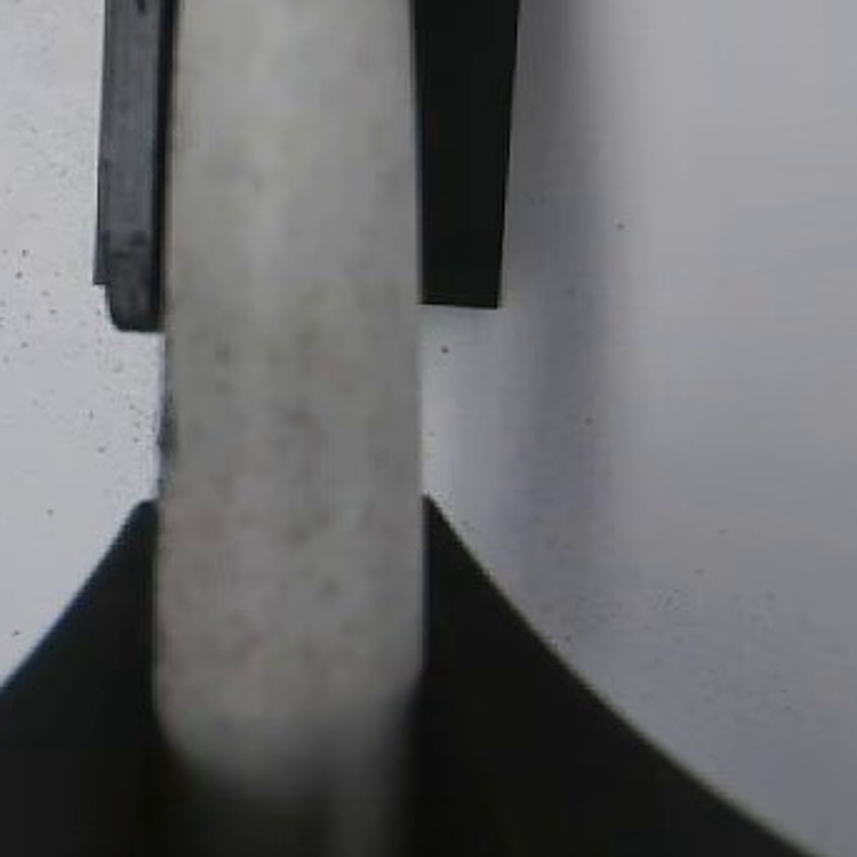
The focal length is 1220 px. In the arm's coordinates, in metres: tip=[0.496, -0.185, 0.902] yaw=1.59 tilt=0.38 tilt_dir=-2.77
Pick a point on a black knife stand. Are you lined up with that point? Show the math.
Black knife stand: at (458, 41)
Spot straight below the gripper: (288, 601)
Offset right in the picture ≈ 0.018 m
Offset up in the picture ≈ 0.074 m
Picture right, in the arm's axes = (cos(yaw), sin(yaw)) = (cos(1.59), sin(1.59)) = (-0.019, 1.000)
Picture up, in the arm's axes = (-sin(yaw), cos(yaw)) = (-1.000, -0.019)
Move = offset right · picture right + offset up · picture up = 0.018 · (-0.019, 1.000) + 0.074 · (-1.000, -0.019) = (-0.074, 0.017) m
New position = tip + move = (0.496, -0.185) + (-0.074, 0.017) = (0.422, -0.168) m
Distance to move = √((-0.074)² + 0.017²) = 0.076 m
Lined up (within 0.02 m)? 0.076 ≥ 0.02, so no
